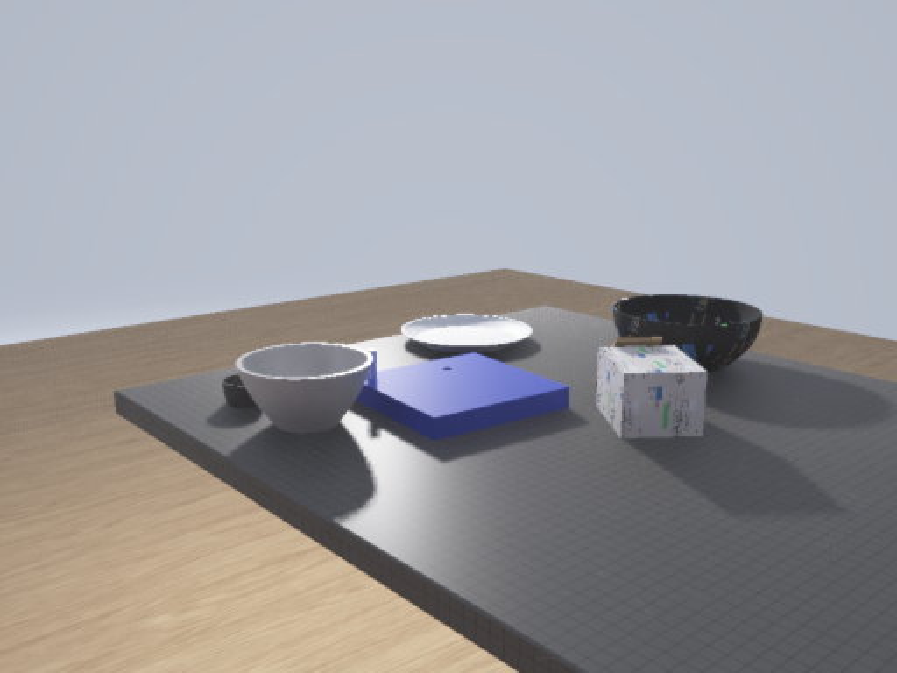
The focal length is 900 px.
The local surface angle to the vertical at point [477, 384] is 90 deg.
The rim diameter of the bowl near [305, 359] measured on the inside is 13.2 centimeters.
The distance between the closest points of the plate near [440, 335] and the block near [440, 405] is 6.3 centimeters.
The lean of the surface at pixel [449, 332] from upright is 88 deg.
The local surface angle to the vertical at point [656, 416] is 0 deg.
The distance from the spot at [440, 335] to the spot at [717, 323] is 39.1 centimeters.
